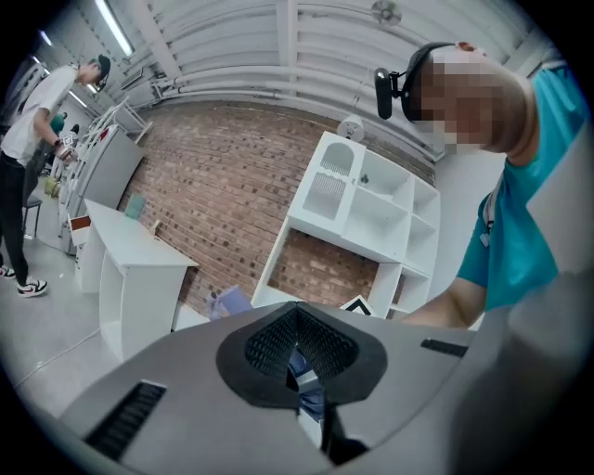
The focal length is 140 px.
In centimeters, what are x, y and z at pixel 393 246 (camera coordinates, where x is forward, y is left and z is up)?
(78.4, -62.6, -5.8)

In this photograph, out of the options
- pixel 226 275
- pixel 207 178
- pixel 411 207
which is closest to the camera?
pixel 411 207

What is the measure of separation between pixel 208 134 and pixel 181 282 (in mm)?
1467

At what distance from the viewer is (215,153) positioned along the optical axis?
1.12 m

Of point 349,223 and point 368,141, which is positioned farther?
point 368,141

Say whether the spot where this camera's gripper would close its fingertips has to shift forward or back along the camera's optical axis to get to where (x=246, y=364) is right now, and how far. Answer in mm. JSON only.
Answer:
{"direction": "back", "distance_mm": 66}

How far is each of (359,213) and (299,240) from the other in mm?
483

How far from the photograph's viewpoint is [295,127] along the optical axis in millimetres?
1174

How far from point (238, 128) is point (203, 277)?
4.779 ft

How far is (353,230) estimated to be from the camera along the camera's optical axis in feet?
3.08

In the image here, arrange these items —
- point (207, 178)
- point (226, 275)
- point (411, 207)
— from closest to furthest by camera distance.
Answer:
point (411, 207) < point (226, 275) < point (207, 178)

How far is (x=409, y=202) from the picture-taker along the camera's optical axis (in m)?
0.75

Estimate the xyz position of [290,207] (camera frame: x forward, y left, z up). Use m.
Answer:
(0.707, 0.023, 0.153)

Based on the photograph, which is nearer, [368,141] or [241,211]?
[241,211]

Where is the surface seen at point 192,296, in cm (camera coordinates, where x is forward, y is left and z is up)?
(93.0, 82.6, -47.8)

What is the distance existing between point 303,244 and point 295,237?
0.248 ft

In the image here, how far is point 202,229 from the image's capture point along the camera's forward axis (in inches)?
39.83

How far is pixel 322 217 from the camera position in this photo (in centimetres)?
69.6

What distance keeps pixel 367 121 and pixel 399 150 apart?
1.610 ft

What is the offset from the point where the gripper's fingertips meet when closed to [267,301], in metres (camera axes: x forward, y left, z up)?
(0.726, 0.183, -0.353)

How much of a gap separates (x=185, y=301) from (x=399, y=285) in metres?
1.73

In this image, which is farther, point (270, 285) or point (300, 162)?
point (300, 162)

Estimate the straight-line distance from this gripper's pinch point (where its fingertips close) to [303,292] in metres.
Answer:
0.91

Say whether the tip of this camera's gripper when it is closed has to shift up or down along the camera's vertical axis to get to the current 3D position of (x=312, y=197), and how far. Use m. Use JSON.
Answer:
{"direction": "up", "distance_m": 0.265}

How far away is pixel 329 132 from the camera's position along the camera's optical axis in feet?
3.85

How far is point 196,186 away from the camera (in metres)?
1.07

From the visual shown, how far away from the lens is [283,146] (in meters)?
1.13
